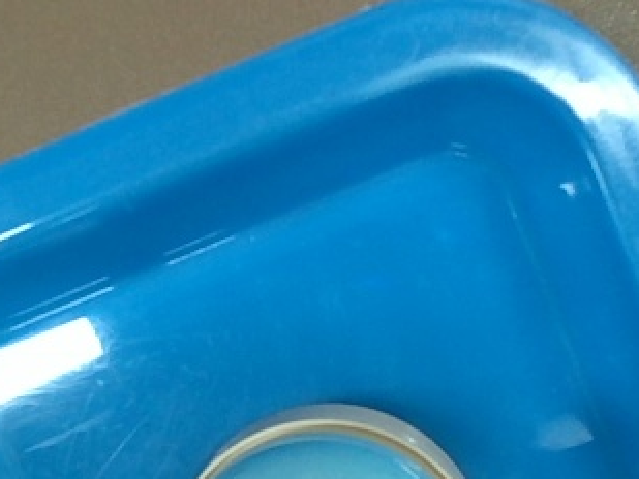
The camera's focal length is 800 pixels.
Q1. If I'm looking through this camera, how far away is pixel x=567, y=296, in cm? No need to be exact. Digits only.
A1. 16

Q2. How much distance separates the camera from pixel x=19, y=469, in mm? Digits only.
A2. 173

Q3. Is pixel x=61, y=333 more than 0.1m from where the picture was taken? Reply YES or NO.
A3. YES

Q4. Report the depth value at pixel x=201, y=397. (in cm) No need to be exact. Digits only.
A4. 17

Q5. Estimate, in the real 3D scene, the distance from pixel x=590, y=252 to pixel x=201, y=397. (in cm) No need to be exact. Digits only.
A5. 8

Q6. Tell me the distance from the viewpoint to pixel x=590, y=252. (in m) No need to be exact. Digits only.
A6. 0.14

